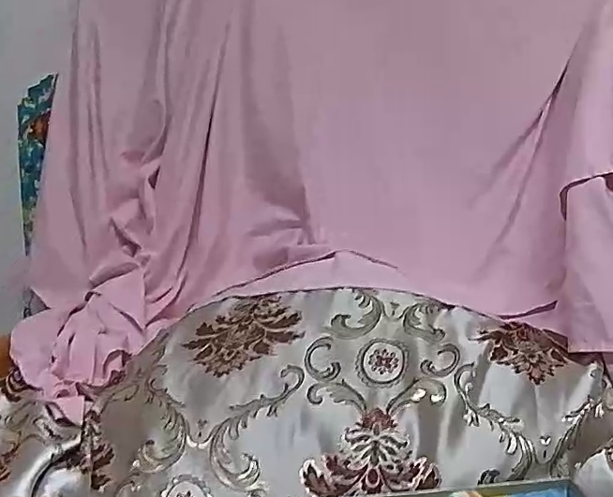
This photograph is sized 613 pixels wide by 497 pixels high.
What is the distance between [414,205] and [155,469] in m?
0.673

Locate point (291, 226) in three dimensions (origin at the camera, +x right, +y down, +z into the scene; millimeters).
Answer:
(-26, -39, 1255)

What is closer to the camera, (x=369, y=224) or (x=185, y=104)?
(x=369, y=224)

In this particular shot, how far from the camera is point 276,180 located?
4.174 ft

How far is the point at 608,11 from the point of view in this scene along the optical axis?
0.968 metres

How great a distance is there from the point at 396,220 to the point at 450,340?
0.387 metres

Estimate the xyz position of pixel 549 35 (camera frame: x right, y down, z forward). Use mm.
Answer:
(424, -407, 1182)

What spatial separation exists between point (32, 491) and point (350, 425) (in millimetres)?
363

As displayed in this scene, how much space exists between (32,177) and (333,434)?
100.0 cm

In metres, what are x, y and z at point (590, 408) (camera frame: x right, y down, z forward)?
(0.338, 0.184, 0.764)

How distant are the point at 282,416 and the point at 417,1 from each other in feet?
2.722

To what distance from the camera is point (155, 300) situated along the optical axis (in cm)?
122.8

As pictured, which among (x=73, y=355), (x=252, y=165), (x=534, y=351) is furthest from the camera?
(x=252, y=165)

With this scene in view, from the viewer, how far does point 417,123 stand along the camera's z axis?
1.231 metres

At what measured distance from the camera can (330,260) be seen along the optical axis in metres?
1.052

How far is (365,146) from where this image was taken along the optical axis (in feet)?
4.068

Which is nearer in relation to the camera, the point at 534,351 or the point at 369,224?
the point at 534,351

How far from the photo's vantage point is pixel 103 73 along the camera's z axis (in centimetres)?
135.8

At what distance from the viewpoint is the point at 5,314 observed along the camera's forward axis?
1.476m

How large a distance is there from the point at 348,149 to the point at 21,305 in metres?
0.797

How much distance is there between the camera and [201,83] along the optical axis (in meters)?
1.311

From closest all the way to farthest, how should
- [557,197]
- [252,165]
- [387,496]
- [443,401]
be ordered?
[387,496] < [443,401] < [557,197] < [252,165]

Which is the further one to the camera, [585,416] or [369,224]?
[369,224]
